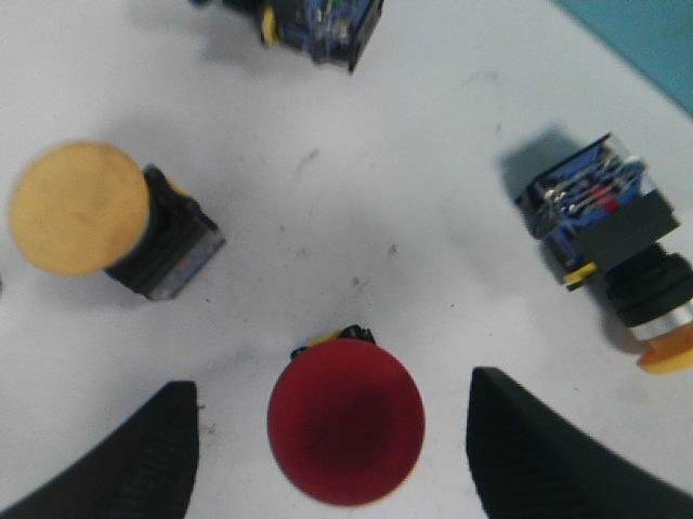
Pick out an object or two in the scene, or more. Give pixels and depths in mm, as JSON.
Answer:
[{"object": "yellow button", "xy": [79, 208], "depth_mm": 141}, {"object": "upright red button", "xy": [345, 433], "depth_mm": 128}]

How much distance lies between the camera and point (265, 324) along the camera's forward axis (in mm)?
208

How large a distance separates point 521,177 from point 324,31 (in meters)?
0.096

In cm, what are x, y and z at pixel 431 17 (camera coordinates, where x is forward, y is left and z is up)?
(22.6, -3.6, 9.3)

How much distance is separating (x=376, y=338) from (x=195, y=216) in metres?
0.082

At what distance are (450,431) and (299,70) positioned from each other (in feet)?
0.514

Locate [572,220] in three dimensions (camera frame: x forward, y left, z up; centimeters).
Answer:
(18.1, -7.6, 0.5)

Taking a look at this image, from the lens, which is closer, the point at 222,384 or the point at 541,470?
the point at 541,470

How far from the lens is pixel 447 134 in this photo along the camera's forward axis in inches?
8.54

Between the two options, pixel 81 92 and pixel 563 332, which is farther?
pixel 81 92

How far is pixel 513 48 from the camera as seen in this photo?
0.728 feet

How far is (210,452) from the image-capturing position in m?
0.200

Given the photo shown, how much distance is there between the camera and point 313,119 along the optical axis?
0.726 feet

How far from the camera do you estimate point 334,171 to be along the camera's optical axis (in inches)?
8.54

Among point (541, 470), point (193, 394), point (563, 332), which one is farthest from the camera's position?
point (563, 332)

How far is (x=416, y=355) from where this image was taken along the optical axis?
203 mm

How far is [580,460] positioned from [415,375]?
0.134 meters

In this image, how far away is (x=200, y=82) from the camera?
0.742 ft
